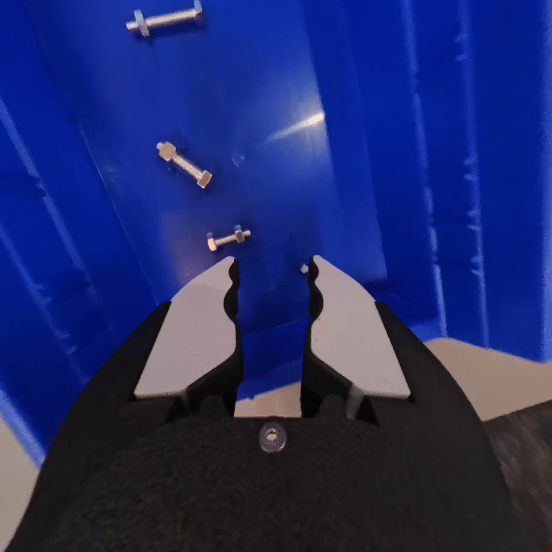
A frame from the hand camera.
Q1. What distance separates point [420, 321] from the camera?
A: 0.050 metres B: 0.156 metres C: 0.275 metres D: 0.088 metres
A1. B

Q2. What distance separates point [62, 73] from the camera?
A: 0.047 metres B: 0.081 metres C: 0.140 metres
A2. C

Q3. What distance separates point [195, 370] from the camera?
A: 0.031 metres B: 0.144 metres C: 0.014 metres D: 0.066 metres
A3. D

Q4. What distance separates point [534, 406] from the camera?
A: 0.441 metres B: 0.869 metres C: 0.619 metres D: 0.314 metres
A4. D

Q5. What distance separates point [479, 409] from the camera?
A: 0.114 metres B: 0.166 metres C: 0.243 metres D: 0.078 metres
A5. C

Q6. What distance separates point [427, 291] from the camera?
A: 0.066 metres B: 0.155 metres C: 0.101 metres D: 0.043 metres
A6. B

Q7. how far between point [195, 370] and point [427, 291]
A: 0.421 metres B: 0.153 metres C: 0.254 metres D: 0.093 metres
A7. B

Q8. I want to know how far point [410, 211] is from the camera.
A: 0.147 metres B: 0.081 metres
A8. A

